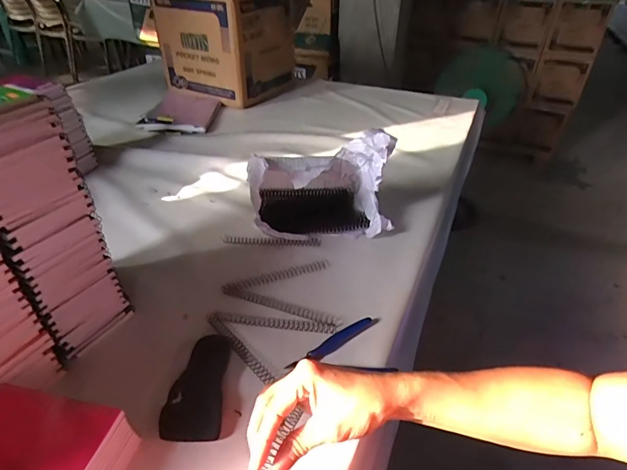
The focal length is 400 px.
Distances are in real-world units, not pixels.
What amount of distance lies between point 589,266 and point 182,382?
1.952 metres

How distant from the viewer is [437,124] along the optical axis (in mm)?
1055

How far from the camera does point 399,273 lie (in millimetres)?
630

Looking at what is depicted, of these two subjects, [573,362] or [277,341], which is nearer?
[277,341]

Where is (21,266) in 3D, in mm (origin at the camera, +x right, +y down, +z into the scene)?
(-283, 30, 391)

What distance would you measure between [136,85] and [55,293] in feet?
3.243

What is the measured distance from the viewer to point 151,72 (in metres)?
1.200

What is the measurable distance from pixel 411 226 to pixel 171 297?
395 mm

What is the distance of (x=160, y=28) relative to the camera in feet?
3.609

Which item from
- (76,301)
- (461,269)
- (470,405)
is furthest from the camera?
(461,269)

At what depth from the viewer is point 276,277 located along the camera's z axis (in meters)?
0.571

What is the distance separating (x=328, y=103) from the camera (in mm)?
1179

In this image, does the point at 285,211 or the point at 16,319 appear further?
the point at 285,211

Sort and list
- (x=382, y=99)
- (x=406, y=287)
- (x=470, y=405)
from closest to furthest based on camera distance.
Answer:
1. (x=470, y=405)
2. (x=406, y=287)
3. (x=382, y=99)

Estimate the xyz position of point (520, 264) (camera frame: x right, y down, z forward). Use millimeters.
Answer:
(931, 133, 1817)

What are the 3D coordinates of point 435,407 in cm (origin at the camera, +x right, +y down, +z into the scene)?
(10.2, 14.5, 33.9)

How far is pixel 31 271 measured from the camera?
1.316 ft

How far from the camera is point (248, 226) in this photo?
2.172 ft

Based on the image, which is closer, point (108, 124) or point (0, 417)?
point (0, 417)

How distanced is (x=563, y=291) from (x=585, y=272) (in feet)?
0.537

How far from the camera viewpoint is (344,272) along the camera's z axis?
1.959 feet

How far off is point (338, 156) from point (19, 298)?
0.466 m

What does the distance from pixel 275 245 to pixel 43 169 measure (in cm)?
33.0
